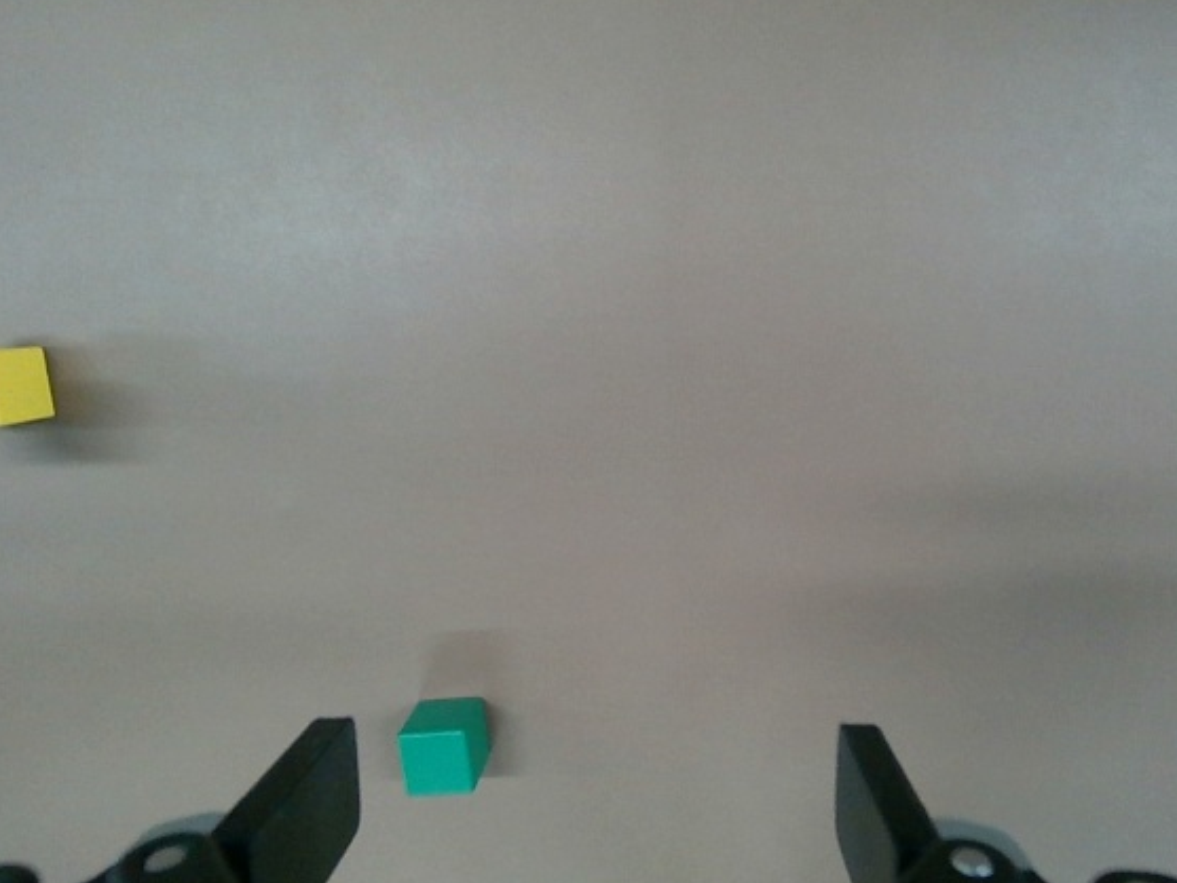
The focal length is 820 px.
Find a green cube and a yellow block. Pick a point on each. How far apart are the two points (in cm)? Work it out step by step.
Green cube: at (444, 746), depth ≈ 57.0 cm
Yellow block: at (15, 387), depth ≈ 54.7 cm
Difference across the image ≈ 37.9 cm
Depth difference = 57.0 − 54.7 = 2.3 cm
Straight-line distance = √(difference across the image² + depth difference²) = √(37.9² + 2.3²) = 38.0 cm
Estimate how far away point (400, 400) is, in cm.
57.3
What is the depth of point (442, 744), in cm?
56.9
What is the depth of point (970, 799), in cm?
61.7
